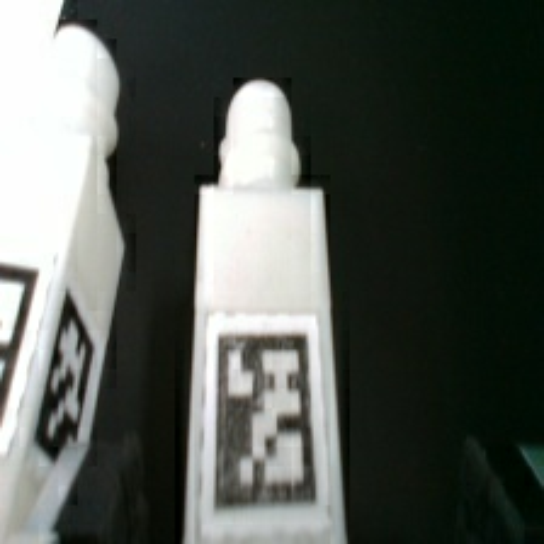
Pixel (57, 115) or pixel (479, 231): which one is nearer the camera?
Pixel (57, 115).
I want to know how far pixel (125, 91) is from the camera.
13.8 centimeters.
Of pixel (392, 329) and pixel (212, 241), which has the smaller depth?
Pixel (212, 241).
Please estimate how far pixel (57, 115) lies from pixel (479, 231).
13.3 centimeters.
For pixel (6, 324) and pixel (530, 93), which is farther from the camera?
Pixel (530, 93).
Distance of pixel (212, 241) relative to pixel (125, 91)?
7.1 centimeters.
